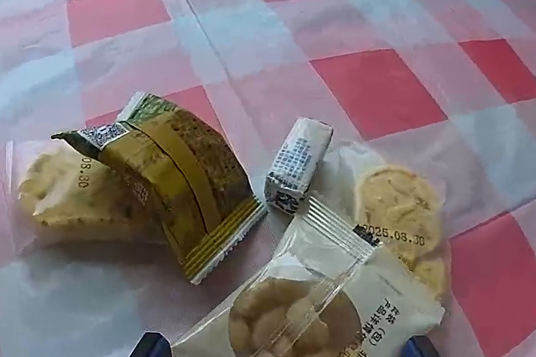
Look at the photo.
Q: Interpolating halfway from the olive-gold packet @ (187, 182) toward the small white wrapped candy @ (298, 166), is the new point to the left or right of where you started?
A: Right.
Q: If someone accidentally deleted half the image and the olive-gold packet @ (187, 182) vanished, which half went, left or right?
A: Left.
